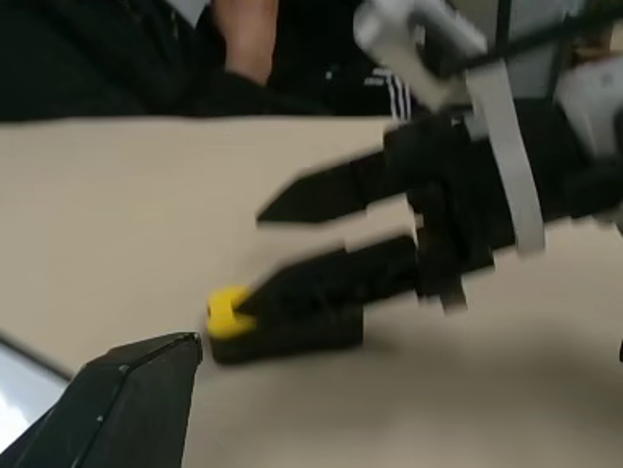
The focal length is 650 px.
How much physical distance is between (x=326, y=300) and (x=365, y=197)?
53 millimetres

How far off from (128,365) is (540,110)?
0.665 ft

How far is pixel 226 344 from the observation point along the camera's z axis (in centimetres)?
27.4

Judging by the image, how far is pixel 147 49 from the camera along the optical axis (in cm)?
85.2

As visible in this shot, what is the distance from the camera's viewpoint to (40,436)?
0.066 m

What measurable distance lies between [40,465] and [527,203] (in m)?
0.190

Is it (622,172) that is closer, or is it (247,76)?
(622,172)

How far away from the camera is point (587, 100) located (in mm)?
234

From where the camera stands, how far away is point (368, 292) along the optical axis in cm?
25.1

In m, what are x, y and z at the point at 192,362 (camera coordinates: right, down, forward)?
(-0.019, 0.021, 0.103)

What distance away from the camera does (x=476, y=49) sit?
22.0 centimetres

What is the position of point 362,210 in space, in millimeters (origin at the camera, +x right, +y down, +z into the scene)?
(23, -10, 287)

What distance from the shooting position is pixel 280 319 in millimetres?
266

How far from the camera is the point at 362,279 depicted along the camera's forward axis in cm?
25.0

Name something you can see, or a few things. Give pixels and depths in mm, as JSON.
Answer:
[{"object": "eraser", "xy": [229, 313], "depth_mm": 278}]

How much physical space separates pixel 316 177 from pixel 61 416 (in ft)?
0.748

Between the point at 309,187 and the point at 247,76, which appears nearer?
the point at 309,187
